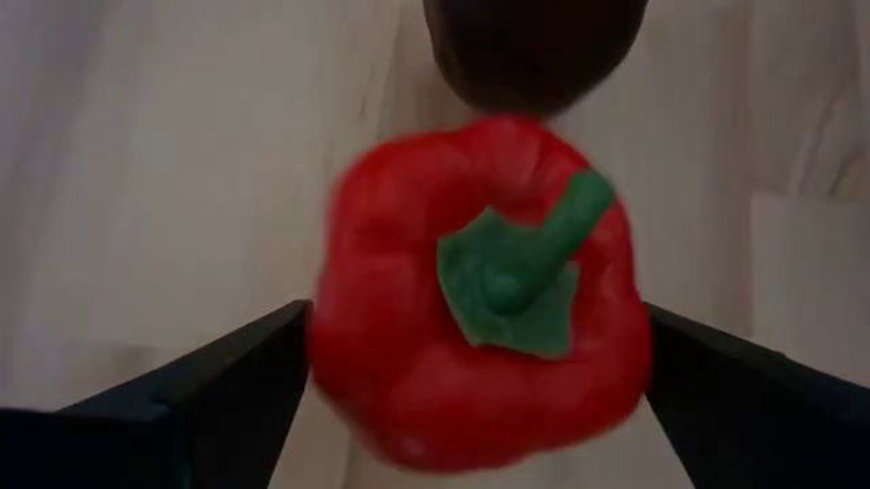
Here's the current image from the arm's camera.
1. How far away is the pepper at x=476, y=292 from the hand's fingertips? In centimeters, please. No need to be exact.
About 3 cm
